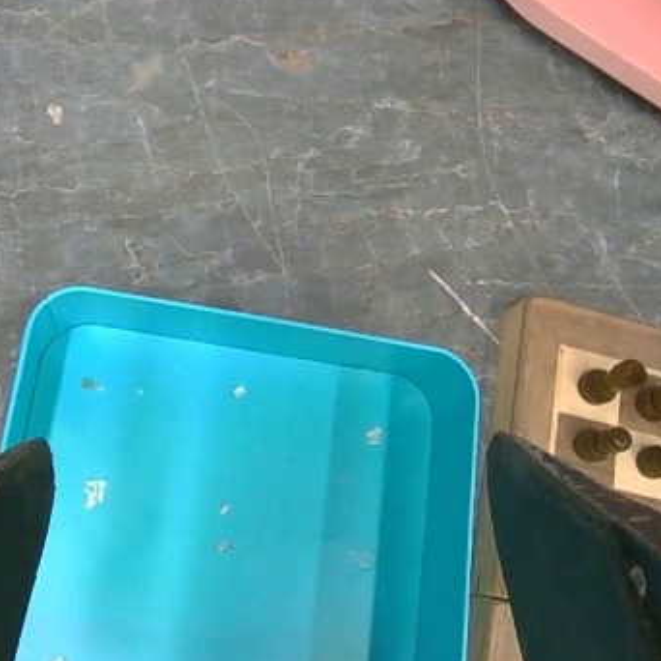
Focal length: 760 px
How far does the chessboard at column 557, row 341 sit to either side of the jaws? Looks like 13.6 centimetres right.
What is the depth gap between the gripper fingertips and the turquoise tray at column 242, row 650, along the approach direction only? The turquoise tray at column 242, row 650: 3.3 centimetres.
how far is the chessboard at column 557, row 341 in front of gripper along the direction its pointing Roughly 15.7 centimetres ahead of the tips.
My fingers vs the turquoise tray at column 242, row 650: how far apart, left to right? From here, 1.3 centimetres left.
